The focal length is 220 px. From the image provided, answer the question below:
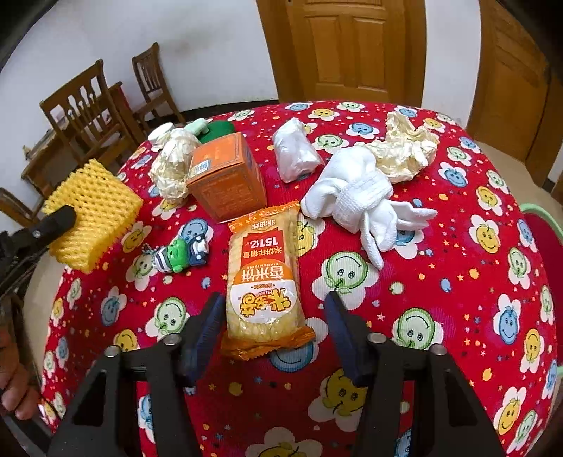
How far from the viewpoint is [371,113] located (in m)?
0.237

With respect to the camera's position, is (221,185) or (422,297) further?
(221,185)

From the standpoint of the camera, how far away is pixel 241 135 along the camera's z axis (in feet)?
0.485

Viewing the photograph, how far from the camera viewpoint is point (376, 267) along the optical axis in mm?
124

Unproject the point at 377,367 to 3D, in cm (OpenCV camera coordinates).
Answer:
(3.4, 4.3, 5.9)

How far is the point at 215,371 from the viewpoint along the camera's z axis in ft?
0.352

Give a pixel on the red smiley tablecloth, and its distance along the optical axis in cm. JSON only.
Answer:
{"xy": [457, 288], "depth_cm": 10.3}

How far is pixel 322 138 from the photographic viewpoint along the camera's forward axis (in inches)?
8.29

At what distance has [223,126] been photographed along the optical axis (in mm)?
232

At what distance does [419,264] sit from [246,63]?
1633mm

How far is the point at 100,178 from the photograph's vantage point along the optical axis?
12.7cm

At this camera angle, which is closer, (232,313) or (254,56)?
(232,313)

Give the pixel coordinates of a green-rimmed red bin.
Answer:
[549, 232]

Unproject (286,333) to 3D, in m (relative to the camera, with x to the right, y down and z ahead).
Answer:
(0.005, 0.045, 0.099)

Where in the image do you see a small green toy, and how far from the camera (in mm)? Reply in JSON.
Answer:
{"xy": [179, 253], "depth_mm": 143}

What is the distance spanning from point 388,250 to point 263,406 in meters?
0.121

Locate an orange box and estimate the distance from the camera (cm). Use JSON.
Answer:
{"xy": [225, 176], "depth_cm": 13.4}

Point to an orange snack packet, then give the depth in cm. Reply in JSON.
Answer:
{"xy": [265, 278], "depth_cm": 11.3}

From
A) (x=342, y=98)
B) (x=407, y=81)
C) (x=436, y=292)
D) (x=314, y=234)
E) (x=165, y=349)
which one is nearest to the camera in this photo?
(x=165, y=349)

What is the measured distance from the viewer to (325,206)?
0.134m

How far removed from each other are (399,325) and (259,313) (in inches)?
3.11

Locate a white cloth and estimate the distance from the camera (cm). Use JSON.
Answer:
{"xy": [355, 197], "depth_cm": 11.7}

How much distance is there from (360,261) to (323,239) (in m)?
0.030
